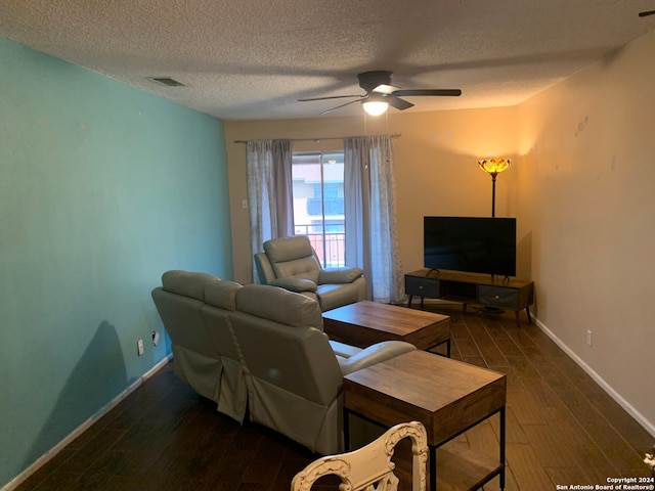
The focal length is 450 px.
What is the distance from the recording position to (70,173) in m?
2.97

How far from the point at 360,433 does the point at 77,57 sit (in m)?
2.94

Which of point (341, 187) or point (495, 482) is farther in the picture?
point (341, 187)

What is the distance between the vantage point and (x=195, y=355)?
3230mm

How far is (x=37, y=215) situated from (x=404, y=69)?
2751 mm

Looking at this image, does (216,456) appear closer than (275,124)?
Yes

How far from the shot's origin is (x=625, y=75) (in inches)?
118

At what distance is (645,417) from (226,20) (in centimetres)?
339

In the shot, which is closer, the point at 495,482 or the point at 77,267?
the point at 495,482

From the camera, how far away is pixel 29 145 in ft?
8.63

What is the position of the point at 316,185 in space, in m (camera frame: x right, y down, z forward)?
(-0.15, -0.81, 6.06)

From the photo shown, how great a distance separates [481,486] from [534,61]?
3.02 metres

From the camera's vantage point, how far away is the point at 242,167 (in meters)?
6.01

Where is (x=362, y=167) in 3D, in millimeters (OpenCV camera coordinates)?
(455, -1010, 5789)

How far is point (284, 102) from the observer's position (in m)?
4.70

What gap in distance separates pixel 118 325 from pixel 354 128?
3749 mm

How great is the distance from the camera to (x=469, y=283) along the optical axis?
198 inches

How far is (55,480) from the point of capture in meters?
2.49

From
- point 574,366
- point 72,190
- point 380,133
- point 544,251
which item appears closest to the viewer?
point 72,190

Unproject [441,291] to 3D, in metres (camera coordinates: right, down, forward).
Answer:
(1.34, 0.53, 5.25)

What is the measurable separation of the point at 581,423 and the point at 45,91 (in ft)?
12.9

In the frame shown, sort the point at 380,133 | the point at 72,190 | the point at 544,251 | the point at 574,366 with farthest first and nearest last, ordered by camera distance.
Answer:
1. the point at 380,133
2. the point at 544,251
3. the point at 574,366
4. the point at 72,190

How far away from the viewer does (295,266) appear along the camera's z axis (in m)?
5.31
